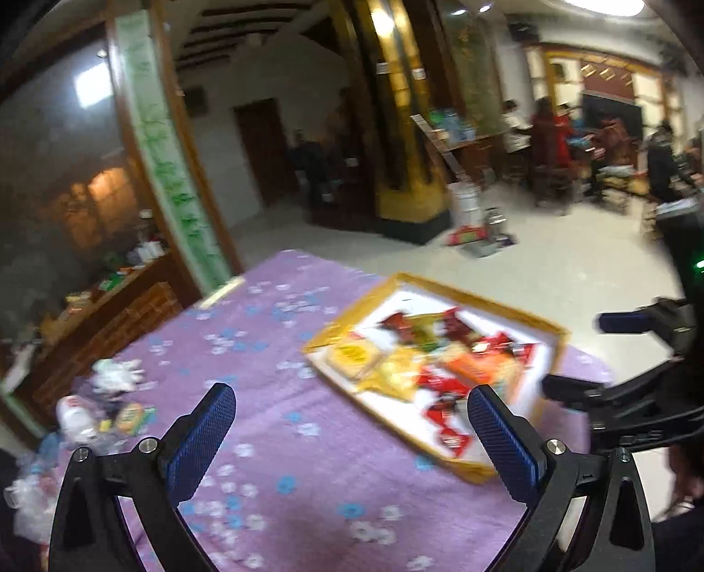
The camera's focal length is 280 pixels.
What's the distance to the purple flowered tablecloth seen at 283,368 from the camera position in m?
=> 0.44
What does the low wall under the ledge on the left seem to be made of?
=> It seems to be made of brick.
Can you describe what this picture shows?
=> A gripper is held over a table with a purple flowered cloth and a tray of colourful packets, in a large room with people in the background.
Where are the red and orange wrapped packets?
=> In the shallow tray
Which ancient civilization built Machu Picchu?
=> The Inca
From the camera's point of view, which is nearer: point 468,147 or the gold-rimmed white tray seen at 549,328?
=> gold-rimmed white tray seen at 549,328
